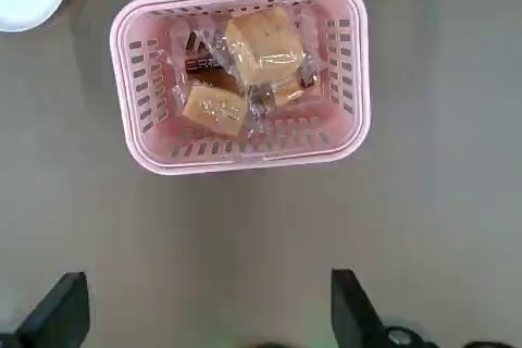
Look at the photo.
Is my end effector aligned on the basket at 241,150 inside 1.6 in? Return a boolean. True
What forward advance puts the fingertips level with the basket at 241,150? About 0.36 m.
